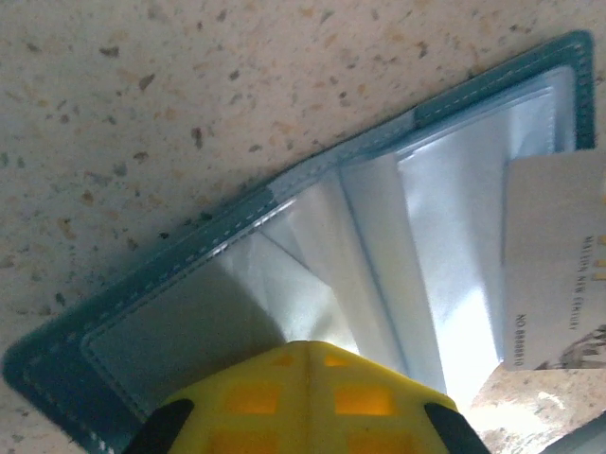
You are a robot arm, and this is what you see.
Depth of the spot at pixel (306, 293) from the viewer?
About 9.7 centimeters.
Please report the distance between the lens and the spot at pixel (369, 111).
About 9.1 centimeters.
Estimate how far from the lens the spot at pixel (230, 199) is.
About 8.6 centimeters.
the depth at the spot at pixel (130, 193)?
About 7.8 centimeters.
Estimate the real-world distance between the spot at pixel (363, 79) and the spot at pixel (306, 293).
About 5.5 centimeters.
what's the real distance the spot at pixel (130, 193) to the spot at pixel (312, 339)
About 6.0 centimeters.
20 centimeters — is the spot at pixel (341, 254) closer than that to the camera?
Yes.
